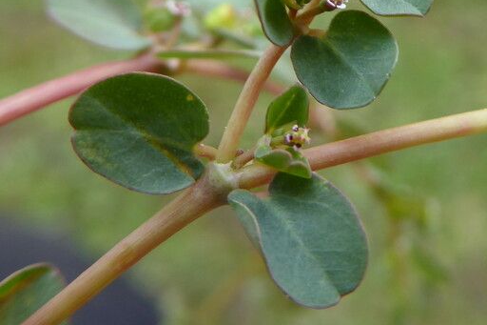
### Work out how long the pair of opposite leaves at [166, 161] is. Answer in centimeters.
1.5 cm

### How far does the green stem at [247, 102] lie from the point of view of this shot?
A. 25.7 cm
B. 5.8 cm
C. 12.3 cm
B. 5.8 cm

